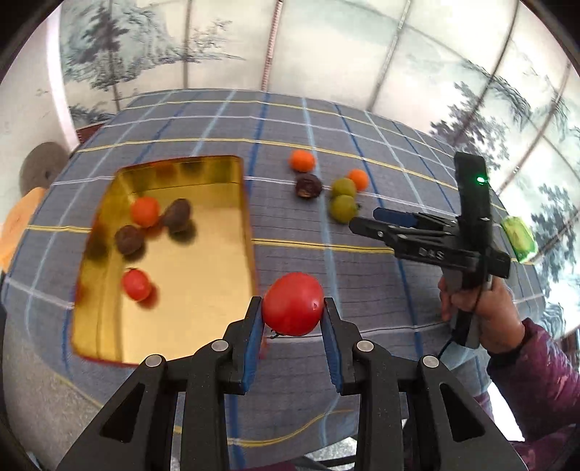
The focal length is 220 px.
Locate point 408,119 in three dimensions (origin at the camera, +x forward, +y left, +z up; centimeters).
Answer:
(85.3, -57.2, 61.7)

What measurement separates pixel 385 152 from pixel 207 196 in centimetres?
40.1

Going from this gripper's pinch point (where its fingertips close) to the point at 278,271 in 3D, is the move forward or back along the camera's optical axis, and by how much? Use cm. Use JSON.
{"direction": "forward", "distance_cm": 10.9}

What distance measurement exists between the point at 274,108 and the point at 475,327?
0.587 metres

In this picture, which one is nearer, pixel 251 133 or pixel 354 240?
pixel 354 240

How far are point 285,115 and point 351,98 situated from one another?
0.599m

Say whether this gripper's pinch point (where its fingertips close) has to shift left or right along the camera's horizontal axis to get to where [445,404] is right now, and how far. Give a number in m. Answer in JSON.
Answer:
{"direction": "right", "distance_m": 0.051}

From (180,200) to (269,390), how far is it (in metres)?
0.221

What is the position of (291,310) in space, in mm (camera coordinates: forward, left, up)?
(99, 0, -30)

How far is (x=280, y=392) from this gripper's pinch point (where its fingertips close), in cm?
10.7

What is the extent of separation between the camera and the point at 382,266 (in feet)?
0.880

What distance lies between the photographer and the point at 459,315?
186mm

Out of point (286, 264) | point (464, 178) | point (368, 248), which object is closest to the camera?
point (464, 178)

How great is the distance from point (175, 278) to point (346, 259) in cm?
19.7

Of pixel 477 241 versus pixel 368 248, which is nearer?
pixel 477 241

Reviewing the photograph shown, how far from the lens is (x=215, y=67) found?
76.8cm

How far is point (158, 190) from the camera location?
0.885 ft

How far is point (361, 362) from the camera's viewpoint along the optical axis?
7.4 centimetres

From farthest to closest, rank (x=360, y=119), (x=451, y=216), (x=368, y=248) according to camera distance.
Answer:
(x=360, y=119)
(x=451, y=216)
(x=368, y=248)

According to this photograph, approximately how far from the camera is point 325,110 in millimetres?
533

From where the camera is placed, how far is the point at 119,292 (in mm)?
187

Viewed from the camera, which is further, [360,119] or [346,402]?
[360,119]

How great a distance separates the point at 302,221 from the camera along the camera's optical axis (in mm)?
285

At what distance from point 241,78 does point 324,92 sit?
1.267 feet

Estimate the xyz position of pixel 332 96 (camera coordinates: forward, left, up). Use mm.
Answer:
(838, -189, 673)

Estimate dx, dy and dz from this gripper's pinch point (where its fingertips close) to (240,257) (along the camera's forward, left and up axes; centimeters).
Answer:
(11.0, 5.5, 2.2)

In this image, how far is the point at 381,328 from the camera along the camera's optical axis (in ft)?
0.722
